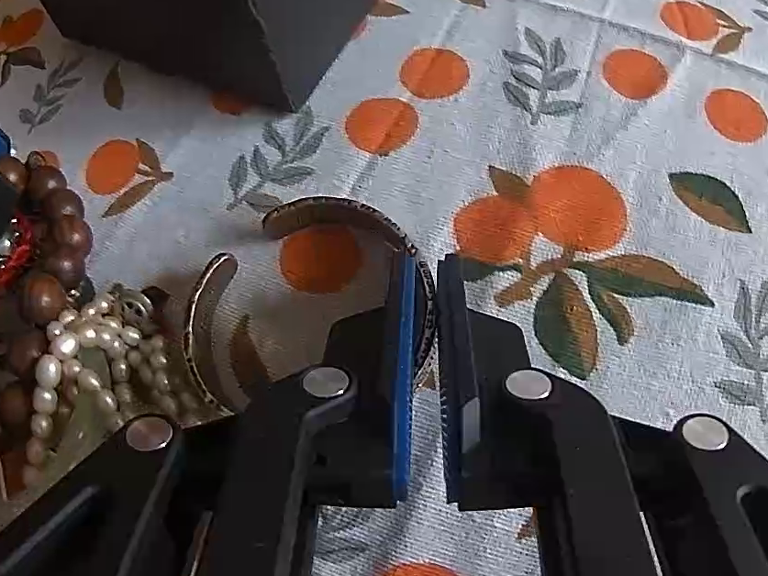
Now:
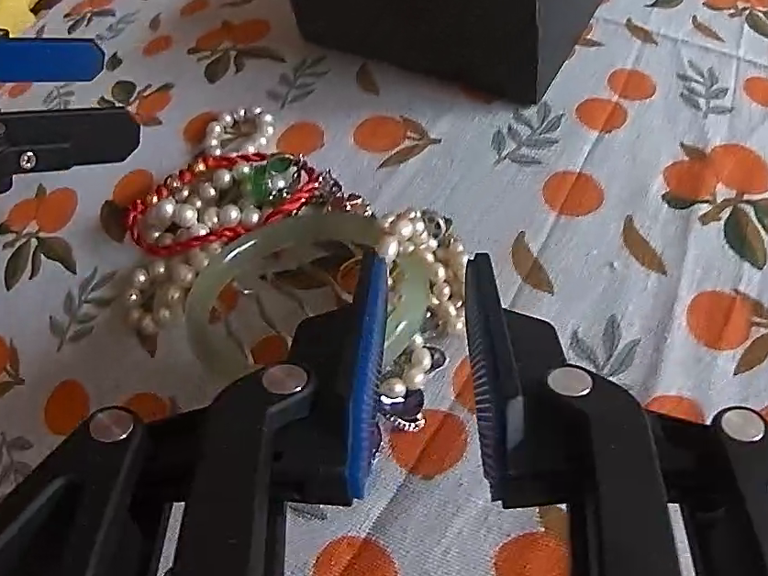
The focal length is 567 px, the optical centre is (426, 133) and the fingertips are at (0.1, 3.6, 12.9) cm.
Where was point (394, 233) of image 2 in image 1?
[72, 330]
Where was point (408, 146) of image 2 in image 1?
[137, 184]
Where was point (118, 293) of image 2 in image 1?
out of view
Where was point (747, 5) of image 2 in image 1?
out of view
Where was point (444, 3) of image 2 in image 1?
out of view
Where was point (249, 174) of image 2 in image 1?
out of view
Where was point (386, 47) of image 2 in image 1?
[127, 46]
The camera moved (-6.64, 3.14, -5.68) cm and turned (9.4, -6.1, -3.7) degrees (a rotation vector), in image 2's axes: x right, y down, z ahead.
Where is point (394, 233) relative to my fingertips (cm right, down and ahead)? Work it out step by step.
In image 1: (72, 330)
Lens distortion: too large to triangulate
Depth by eye ≈ 15.4 cm
Right of the camera = (x − centre x) × depth / focal length = (394 − 426) × 15.4 / 567 = -0.9 cm
Down from the camera = (y − centre y) × depth / focal length = (233 − 133) × 15.4 / 567 = 2.7 cm
Offset = (right, down, depth) − fingertips = (-0.9, 2.7, 15.4) − (0.1, 3.6, 12.9) = (-1.0, -0.9, 2.5) cm
Between the fingers? no
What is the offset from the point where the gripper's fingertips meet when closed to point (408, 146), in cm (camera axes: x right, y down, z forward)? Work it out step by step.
In image 1: (137, 184)
Lens distortion: too large to triangulate
Depth by eye ≈ 21.8 cm
Right of the camera = (x − centre x) × depth / focal length = (408 − 426) × 21.8 / 567 = -0.7 cm
Down from the camera = (y − centre y) × depth / focal length = (146 − 133) × 21.8 / 567 = 0.5 cm
Offset = (right, down, depth) − fingertips = (-0.7, 0.5, 21.8) − (0.1, 3.6, 12.9) = (-0.8, -3.1, 8.9) cm
Between the fingers? no
